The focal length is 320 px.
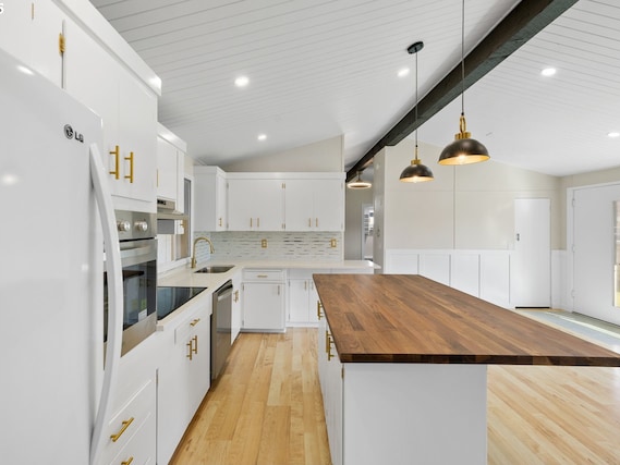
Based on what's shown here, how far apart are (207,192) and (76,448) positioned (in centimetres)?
366

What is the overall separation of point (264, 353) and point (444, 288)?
6.77ft

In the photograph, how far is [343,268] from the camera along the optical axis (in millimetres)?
4277

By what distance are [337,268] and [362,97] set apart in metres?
2.11

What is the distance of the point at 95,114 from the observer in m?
0.76

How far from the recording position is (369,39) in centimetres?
244

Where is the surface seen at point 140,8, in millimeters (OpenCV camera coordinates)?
(-829, -1093, 1542)

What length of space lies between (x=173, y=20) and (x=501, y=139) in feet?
15.1

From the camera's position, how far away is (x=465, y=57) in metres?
3.16

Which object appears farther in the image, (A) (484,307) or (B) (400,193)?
(B) (400,193)

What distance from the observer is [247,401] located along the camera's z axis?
2.53m

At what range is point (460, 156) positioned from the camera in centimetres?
197

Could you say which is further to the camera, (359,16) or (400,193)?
(400,193)

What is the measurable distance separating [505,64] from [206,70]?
8.94 ft

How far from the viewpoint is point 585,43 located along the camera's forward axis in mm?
2523

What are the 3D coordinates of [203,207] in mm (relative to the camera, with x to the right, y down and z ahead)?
(-1382, -324, 4110)

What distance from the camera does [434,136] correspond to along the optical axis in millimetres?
5317

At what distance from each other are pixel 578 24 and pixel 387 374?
9.38 feet

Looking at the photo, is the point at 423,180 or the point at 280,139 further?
the point at 280,139

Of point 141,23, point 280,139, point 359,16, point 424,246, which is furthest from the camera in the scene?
point 424,246

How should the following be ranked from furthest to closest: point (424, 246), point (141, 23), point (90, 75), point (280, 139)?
point (424, 246), point (280, 139), point (141, 23), point (90, 75)

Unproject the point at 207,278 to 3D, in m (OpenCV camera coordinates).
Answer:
(-0.97, 0.43, 3.01)

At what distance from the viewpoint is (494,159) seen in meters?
5.52
